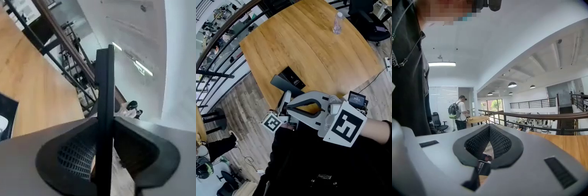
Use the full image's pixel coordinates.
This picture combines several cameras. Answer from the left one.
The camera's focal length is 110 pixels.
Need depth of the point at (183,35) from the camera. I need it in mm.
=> ~1266 mm
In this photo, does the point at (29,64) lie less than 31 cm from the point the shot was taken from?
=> No
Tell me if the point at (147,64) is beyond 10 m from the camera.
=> No
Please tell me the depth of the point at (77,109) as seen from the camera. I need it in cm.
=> ~94.9 cm
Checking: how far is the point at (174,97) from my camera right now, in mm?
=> ~3180 mm
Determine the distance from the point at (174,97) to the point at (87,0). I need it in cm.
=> ~667.2 cm
